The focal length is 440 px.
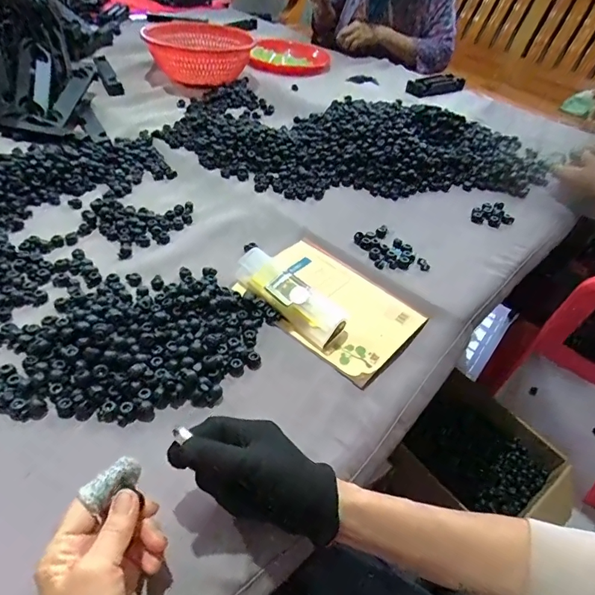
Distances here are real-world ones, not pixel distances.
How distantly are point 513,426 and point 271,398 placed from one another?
0.65 m

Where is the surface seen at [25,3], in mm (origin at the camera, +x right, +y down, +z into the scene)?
(-577, -625, 927)

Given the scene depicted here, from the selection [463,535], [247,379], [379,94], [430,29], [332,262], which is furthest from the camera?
[430,29]

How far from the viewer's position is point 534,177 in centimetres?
88.5

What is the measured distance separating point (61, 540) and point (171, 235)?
0.43 metres

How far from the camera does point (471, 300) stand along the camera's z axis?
0.60 meters

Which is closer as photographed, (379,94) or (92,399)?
(92,399)

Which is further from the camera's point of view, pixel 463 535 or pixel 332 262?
pixel 332 262

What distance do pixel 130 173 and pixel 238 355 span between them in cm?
45.1

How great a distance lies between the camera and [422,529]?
1.074 feet

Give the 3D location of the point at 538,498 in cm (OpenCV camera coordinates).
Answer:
(45.6, 38.0, 83.6)

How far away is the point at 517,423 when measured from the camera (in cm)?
88.2

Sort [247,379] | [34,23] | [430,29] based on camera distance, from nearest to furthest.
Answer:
[247,379], [34,23], [430,29]

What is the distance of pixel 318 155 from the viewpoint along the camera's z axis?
0.80 metres

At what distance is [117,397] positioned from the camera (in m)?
0.42

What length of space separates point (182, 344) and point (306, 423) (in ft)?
0.51

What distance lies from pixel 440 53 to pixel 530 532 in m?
1.51

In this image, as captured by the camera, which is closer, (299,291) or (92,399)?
(92,399)

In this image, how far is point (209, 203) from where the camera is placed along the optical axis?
0.72m

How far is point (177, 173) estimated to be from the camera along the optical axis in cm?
77.6

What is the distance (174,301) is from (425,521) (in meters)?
0.34

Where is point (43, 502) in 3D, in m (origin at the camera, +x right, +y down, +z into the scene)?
(-0.206, 0.166, 0.353)

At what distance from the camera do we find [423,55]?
1.47 meters
